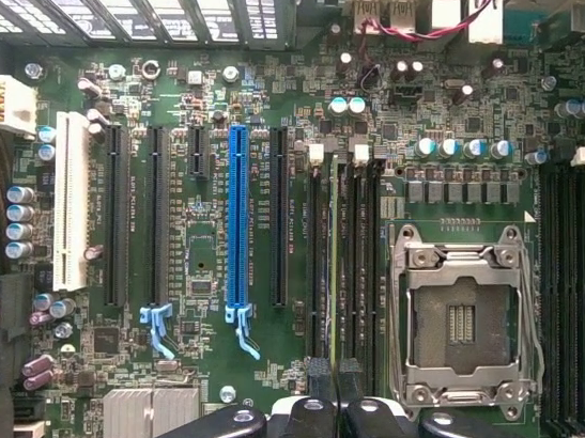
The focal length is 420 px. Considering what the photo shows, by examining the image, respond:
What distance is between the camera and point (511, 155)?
223 mm

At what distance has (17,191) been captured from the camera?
0.703ft

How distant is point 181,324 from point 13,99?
5.34 inches

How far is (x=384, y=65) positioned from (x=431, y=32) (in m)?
0.030

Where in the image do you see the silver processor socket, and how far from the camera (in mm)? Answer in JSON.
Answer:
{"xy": [459, 322], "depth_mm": 219}

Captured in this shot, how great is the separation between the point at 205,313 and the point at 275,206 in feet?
0.218

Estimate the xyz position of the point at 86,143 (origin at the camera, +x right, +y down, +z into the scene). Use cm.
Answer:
(-10.5, -3.8, 21.7)

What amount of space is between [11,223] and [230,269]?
11.3 centimetres

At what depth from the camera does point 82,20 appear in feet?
0.655

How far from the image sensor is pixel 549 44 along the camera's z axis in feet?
0.724

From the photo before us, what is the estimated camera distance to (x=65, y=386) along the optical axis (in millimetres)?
220

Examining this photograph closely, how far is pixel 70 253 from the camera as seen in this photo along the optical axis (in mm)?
209

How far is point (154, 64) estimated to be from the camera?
22.3cm

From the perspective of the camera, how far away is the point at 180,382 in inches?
8.64

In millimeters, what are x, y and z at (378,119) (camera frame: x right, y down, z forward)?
(46, -54, 223)
